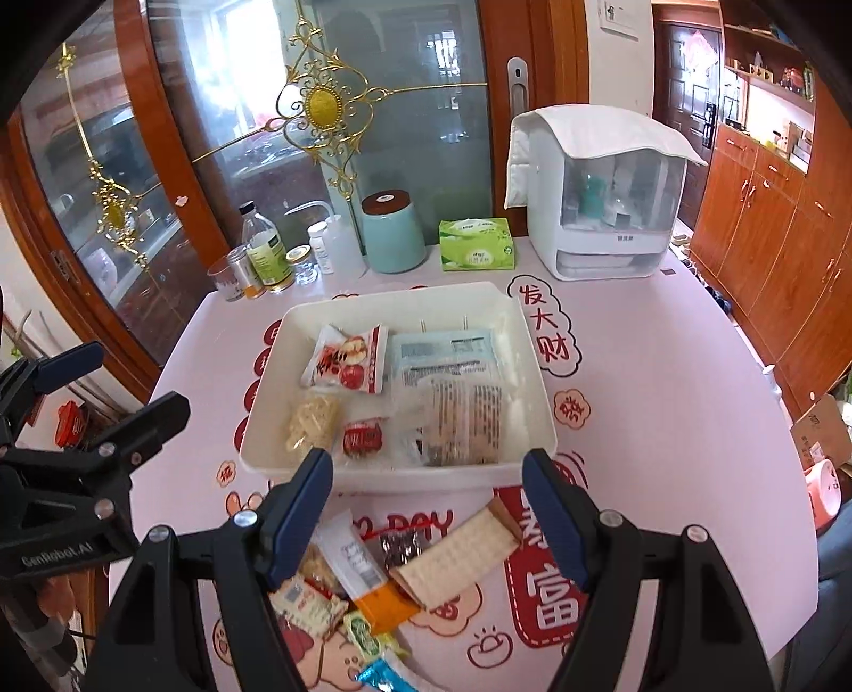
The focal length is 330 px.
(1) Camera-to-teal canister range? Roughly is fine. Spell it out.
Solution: five hundred thirteen millimetres
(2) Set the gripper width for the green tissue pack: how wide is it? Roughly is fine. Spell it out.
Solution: one hundred twenty-eight millimetres
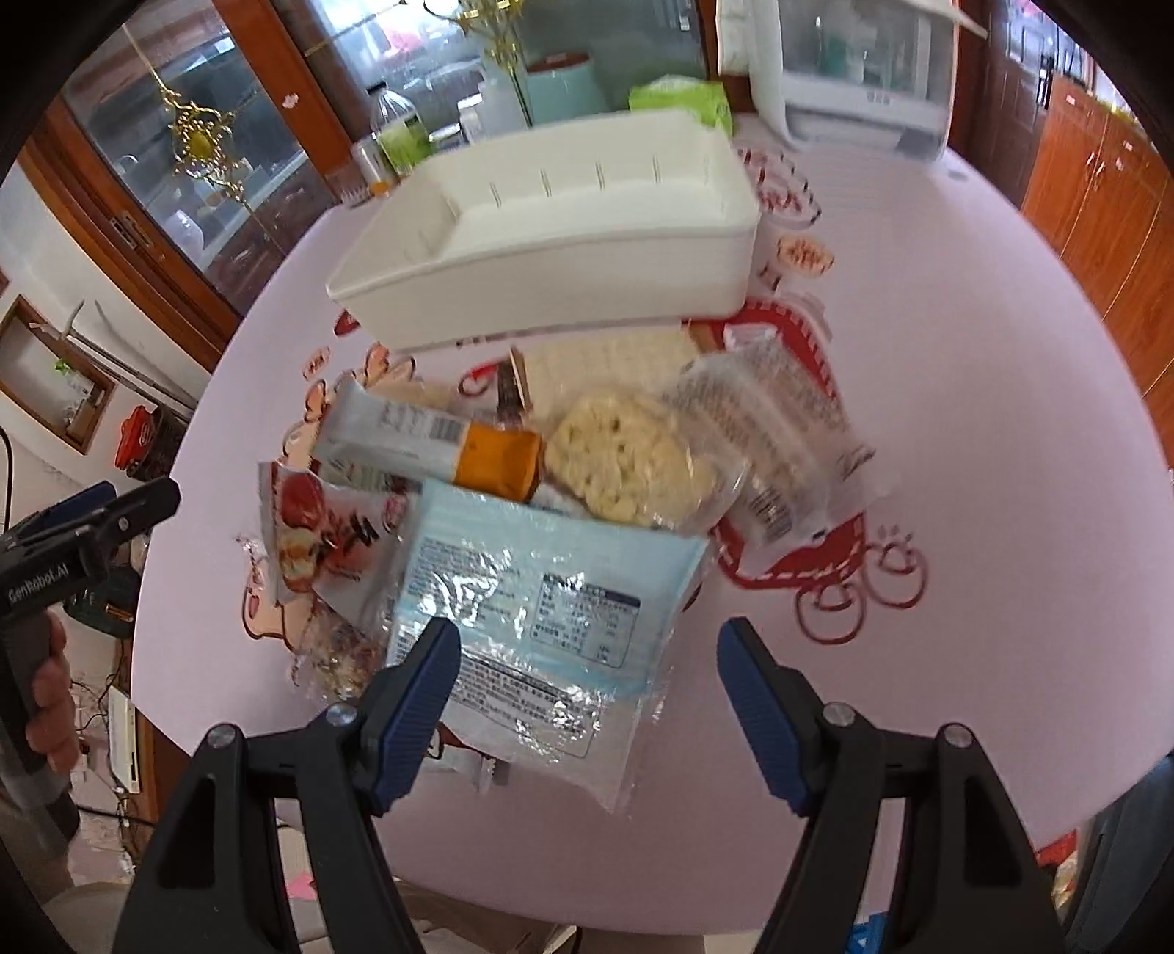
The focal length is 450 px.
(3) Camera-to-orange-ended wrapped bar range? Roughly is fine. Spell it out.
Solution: two hundred twenty-six millimetres
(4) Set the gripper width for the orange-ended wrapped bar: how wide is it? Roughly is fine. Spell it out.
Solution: thirty-seven millimetres
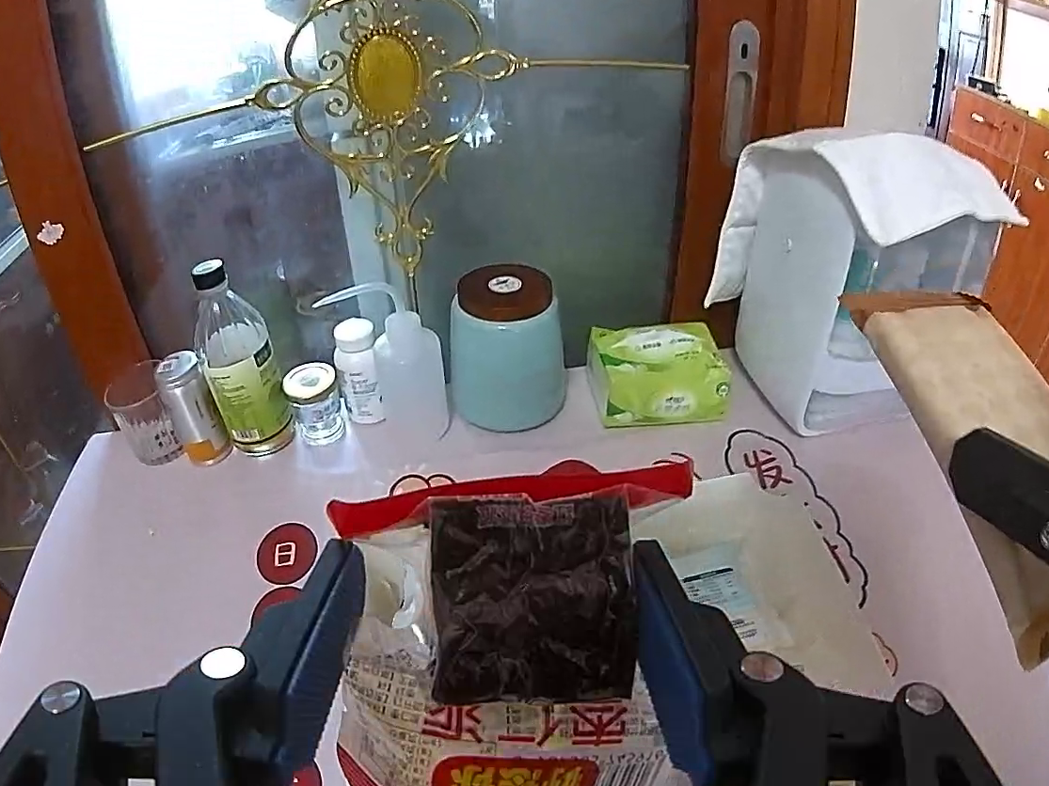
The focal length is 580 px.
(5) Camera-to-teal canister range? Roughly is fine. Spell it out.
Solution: four hundred ninety-six millimetres
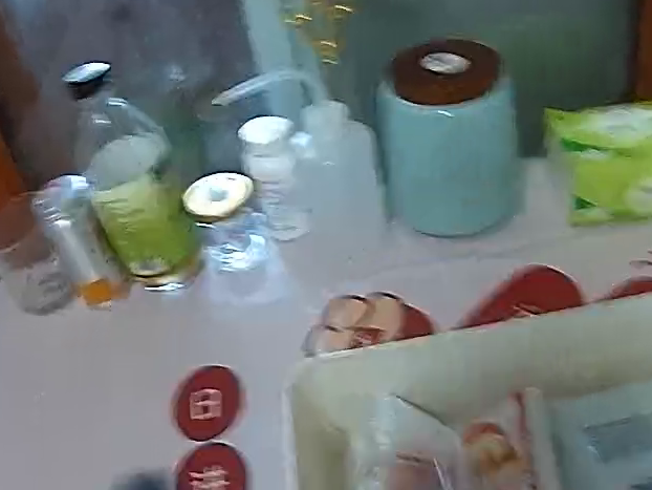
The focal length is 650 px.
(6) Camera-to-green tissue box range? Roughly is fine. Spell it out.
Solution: four hundred seventy-three millimetres
